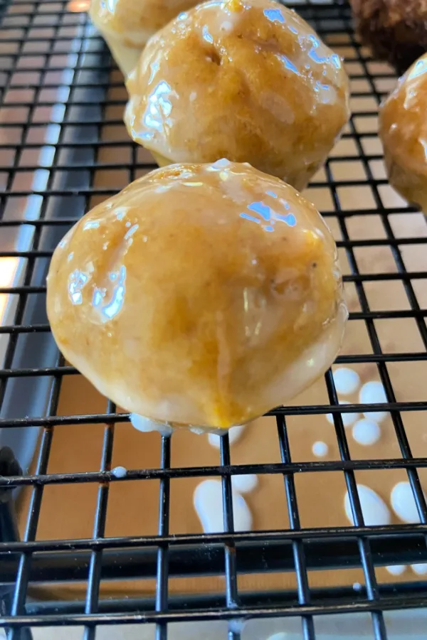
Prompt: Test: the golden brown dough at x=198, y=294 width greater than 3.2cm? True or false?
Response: true

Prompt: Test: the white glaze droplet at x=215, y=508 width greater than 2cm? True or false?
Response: false

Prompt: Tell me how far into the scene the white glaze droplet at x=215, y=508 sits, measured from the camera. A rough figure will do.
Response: 17cm

